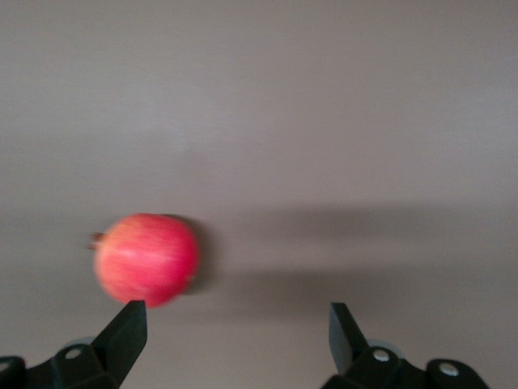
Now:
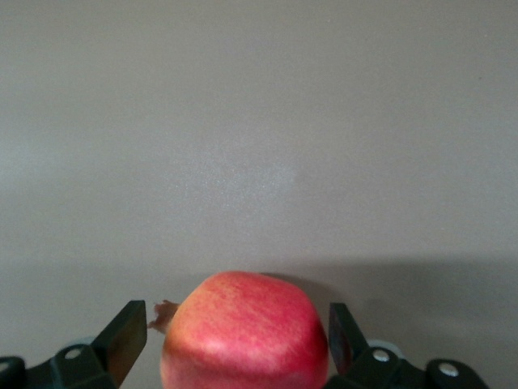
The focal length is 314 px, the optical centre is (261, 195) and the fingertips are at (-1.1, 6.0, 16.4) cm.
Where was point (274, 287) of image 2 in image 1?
[165, 222]
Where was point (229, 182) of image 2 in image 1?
[138, 153]
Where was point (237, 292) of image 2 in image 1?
[141, 224]
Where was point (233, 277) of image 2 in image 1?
[139, 216]
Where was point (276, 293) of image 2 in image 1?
[166, 225]
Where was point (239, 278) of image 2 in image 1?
[143, 217]
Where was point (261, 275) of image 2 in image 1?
[159, 215]
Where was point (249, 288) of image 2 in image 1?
[149, 223]
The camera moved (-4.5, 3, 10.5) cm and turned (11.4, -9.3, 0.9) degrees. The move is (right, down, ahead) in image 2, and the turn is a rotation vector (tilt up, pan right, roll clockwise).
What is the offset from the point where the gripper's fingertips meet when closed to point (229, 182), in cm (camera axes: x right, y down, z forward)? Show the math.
Same point in image 1: (138, 153)
Lens distortion: small
With the camera's turn undone = (138, 153) rotated by (-11.4, 9.3, -0.9) degrees = (194, 218)
Shift in y = 218 - 182 = 36 px
Pixels from centre = 218 - 195 = 23 px
Depth = (focal length * move down - pixels from centre * move ahead) / shift = (314 * 3 - 23 * 10.5) / 36 = (942 - 241.5) / 36 = 700.5 / 36 = 19.5 cm
Right of the camera = (x - centre x) * depth / focal length = (229 - 261) * 19.5 / 314 = -2.0 cm
Down from the camera = (y - centre y) * depth / focal length = (182 - 195) * 19.5 / 314 = -0.8 cm
From the fingertips = (right, down, depth) - fingertips = (-2.0, -0.8, 19.5) - (-1.1, 6.0, 16.4) = (-0.9, -6.8, 3.1) cm
Is that point where the fingertips would close? no
